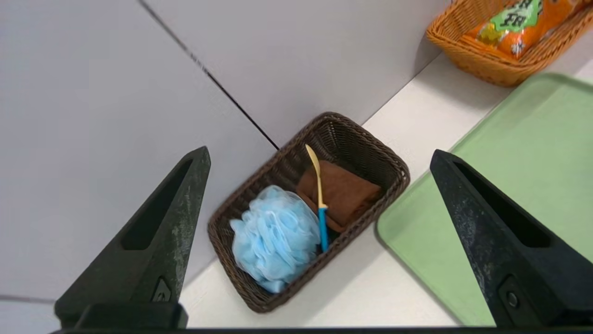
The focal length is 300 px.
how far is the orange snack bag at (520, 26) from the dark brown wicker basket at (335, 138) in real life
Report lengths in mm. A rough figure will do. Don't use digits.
three hundred forty millimetres

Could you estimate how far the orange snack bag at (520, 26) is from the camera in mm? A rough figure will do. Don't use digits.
four hundred sixty-eight millimetres

